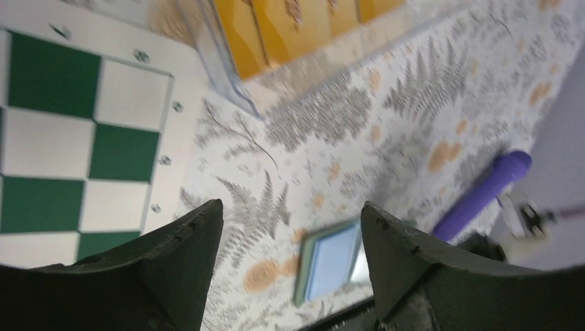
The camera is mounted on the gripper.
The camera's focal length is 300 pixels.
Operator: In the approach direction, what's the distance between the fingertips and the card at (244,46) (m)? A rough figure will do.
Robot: around 0.11 m
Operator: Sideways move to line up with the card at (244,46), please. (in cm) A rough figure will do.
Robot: 3 cm left
